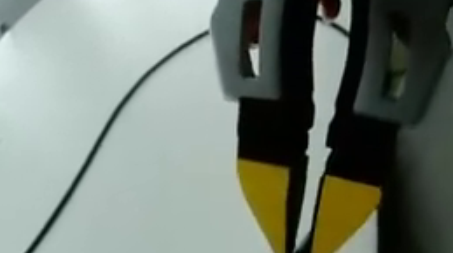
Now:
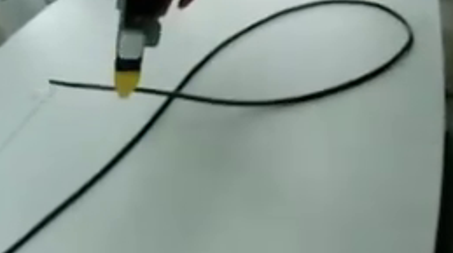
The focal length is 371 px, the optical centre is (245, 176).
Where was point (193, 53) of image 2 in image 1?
[123, 82]
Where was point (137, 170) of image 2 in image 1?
[84, 212]
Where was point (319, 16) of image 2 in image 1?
hidden
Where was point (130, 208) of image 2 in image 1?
[83, 252]
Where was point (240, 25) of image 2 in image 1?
[165, 44]
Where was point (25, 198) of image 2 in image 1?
out of view
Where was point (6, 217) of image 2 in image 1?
out of view
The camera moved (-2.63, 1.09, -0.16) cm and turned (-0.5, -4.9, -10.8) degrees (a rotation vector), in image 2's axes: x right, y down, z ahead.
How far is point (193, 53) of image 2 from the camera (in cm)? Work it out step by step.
Match in image 1: (123, 82)
Lens distortion: too large to triangulate
Depth by eye ≈ 48.1 cm
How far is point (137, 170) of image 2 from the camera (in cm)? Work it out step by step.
Match in image 1: (84, 212)
Lens distortion: too large to triangulate
Depth by eye ≈ 35.2 cm
